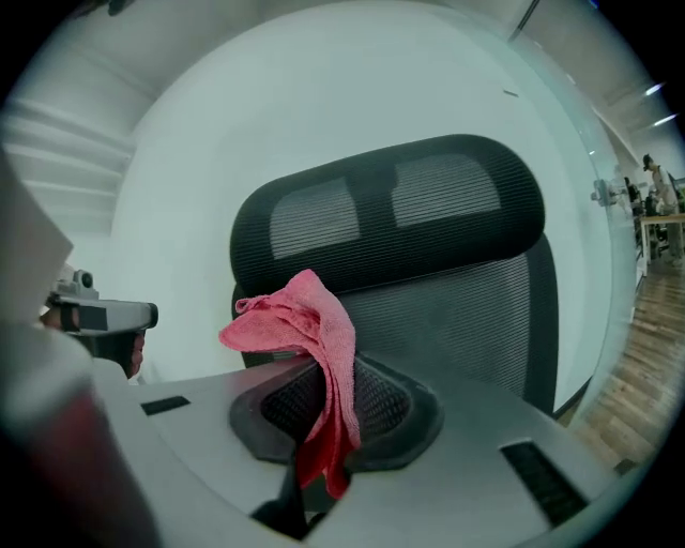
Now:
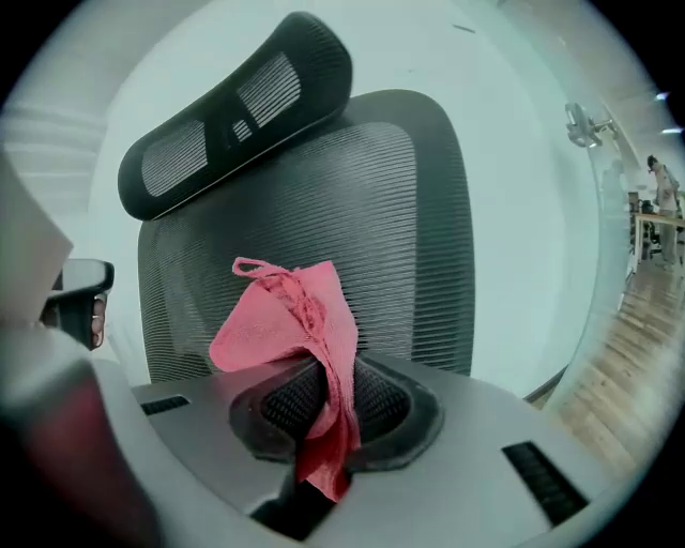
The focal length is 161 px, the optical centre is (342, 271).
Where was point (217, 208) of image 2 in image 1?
[395, 308]
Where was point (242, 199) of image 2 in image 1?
[426, 304]
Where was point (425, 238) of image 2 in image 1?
[536, 329]
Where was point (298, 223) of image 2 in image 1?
[473, 325]
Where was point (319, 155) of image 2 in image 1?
[485, 273]
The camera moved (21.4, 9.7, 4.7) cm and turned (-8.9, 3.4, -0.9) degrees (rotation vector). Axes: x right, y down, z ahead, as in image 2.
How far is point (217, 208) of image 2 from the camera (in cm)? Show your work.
Same point in image 1: (395, 308)
Lens distortion: too large to triangulate
Depth by eye ≈ 16.7 cm
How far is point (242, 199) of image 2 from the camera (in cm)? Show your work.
Same point in image 1: (426, 304)
Lens distortion: too large to triangulate
Depth by eye ≈ 16.1 cm
